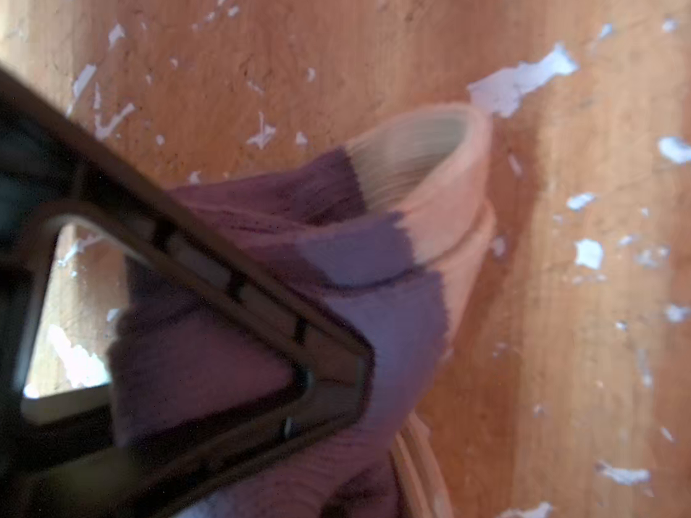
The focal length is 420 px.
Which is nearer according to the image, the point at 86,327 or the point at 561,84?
the point at 561,84

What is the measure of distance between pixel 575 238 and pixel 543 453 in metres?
0.046

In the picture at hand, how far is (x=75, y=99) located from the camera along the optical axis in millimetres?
113

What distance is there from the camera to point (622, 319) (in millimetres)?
101

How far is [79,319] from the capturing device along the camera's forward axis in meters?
0.121

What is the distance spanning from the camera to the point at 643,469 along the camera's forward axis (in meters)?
0.104

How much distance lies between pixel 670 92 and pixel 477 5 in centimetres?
4.0

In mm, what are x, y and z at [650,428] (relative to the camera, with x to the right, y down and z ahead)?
(62, 33, 103)

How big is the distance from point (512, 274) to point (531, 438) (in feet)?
0.117

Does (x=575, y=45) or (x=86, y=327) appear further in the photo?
(x=86, y=327)

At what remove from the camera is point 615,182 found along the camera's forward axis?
0.324ft

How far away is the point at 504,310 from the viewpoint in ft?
0.341

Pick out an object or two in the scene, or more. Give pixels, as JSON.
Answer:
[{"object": "cream cuff", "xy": [440, 183]}]

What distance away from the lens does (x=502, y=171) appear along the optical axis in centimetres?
10.1

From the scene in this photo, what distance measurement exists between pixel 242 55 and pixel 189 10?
0.020m

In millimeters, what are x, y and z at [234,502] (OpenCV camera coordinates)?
(-19, 39, 69)

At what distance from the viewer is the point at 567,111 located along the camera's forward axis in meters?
0.098
